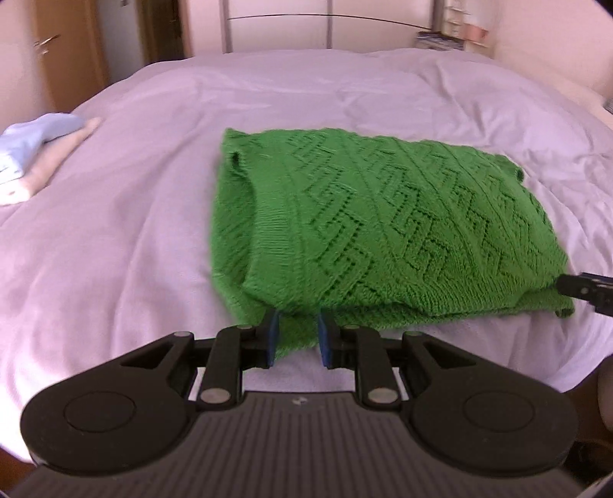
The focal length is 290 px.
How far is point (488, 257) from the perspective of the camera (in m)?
0.210

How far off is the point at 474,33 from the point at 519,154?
1.557 m

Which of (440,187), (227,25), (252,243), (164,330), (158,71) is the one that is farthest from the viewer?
(227,25)

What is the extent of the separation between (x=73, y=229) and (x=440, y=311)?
1.214 feet

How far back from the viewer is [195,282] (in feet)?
0.698

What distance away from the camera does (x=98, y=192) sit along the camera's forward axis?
0.990 ft

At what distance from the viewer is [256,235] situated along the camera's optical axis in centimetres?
22.4

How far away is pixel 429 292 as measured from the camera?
0.616 ft

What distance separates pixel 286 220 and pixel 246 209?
47 millimetres

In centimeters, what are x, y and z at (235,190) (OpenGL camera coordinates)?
(-6.5, 5.6, -27.3)

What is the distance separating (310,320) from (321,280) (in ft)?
0.094

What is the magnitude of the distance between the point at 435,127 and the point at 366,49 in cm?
174.7

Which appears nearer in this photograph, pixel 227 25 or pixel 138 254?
pixel 138 254

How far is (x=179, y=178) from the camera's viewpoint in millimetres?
316

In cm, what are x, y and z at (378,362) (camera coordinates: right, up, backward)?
(2.2, -3.3, -7.7)

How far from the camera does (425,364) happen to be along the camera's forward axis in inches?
2.83

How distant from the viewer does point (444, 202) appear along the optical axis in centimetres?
24.2

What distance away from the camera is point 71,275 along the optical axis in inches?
8.21

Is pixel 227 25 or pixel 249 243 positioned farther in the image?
pixel 227 25

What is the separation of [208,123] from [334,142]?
0.262 metres

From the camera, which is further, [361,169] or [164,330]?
[361,169]

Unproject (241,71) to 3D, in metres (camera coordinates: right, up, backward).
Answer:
(-0.163, 0.468, -0.651)

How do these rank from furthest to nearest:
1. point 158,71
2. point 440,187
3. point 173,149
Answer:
1. point 158,71
2. point 173,149
3. point 440,187
